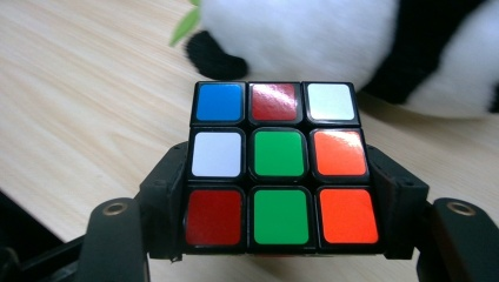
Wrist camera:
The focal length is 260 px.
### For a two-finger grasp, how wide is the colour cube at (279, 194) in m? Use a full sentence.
The physical width of the colour cube at (279, 194) comes out to 0.052 meters.

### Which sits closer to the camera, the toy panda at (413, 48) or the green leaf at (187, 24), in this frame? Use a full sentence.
Between the green leaf at (187, 24) and the toy panda at (413, 48), the nearer to the camera turns out to be the toy panda.

